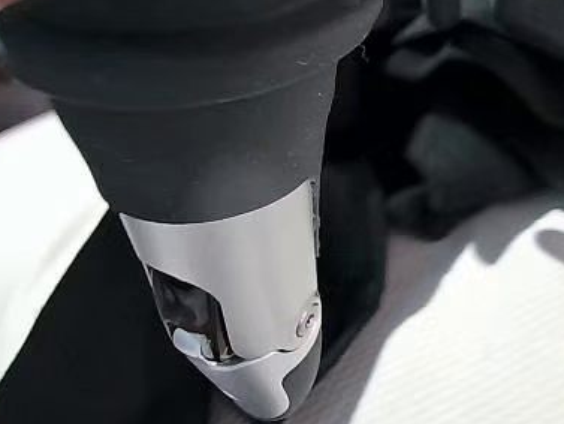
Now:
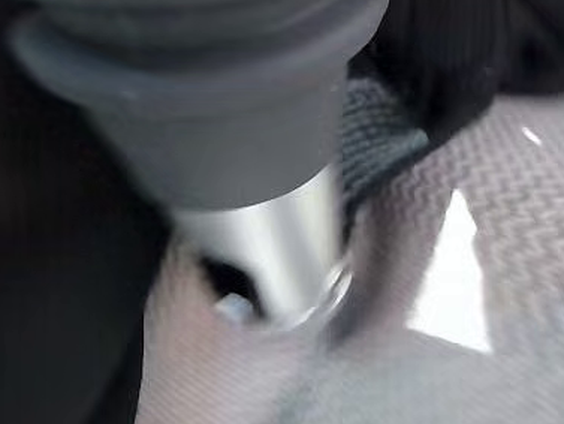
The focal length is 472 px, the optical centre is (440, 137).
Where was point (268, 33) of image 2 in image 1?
on the gripper
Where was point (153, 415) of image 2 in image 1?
out of view
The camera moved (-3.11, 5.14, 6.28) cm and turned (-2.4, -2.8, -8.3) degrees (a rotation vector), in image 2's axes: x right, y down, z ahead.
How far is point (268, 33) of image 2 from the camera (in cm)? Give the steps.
Match in image 1: it moves with the camera, so can't triangulate
Depth ≈ 6.4 cm
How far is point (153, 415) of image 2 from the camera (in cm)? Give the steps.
Match in image 1: out of view, so can't triangulate
Depth ≈ 9.6 cm
